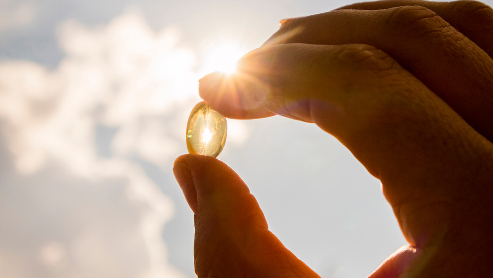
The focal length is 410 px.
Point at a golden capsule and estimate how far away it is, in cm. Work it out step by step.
Pixel: (205, 131)
Endpoints: (204, 101), (207, 155)
Size in the image = √((207 − 204)² + (155 − 101)²) = 54 px
True size ≈ 1.4 cm
Distance = focal length × true size ÷ size in the image = 410 × 1.4 ÷ 54 = 10.6 cm
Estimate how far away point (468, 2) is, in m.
0.083
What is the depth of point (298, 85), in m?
0.076
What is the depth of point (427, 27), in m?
0.075
